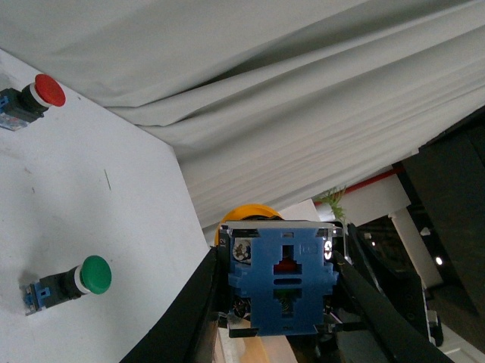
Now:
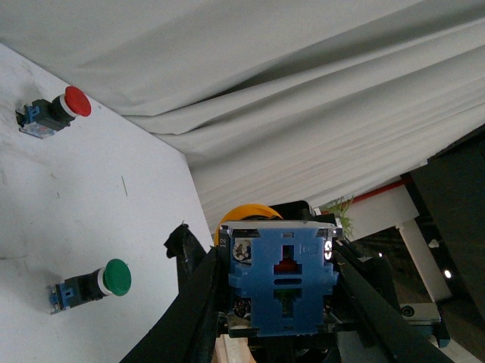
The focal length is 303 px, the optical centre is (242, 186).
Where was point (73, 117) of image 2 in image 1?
[46, 107]
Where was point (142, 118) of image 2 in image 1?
[126, 109]
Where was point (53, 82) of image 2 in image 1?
[25, 70]
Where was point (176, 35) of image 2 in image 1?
[155, 20]
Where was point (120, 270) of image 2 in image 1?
[98, 267]
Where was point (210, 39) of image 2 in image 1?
[191, 24]
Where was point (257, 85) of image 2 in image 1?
[244, 73]
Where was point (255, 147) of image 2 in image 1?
[244, 137]
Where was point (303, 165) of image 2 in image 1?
[294, 155]
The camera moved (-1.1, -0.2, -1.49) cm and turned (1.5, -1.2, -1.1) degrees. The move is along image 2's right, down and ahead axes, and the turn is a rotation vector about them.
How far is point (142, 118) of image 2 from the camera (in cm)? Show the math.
Match in image 1: (126, 109)
Lens distortion: small
Without the rotation = (126, 109) rotated by (-1.5, 1.2, 1.1) degrees = (135, 116)
Parallax in x = 135 - 142 = -7 px, too small to triangulate
Estimated depth ~ 64.0 cm
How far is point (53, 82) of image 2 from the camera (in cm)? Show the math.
Match in image 1: (25, 70)
Lens distortion: small
Without the rotation = (25, 70) rotated by (-1.5, 1.2, 1.1) degrees = (39, 77)
Parallax in x = 39 - 53 = -14 px
Pixels from centre = 39 - 242 = -203 px
Depth = (focal length * move right - pixels from centre * move ahead) / parallax = (303 * (-1.1) - (-203) * (-1.49)) / (-14) = (-333.3 - 302.47) / (-14) = -635.77 / (-14) = 45.4 cm
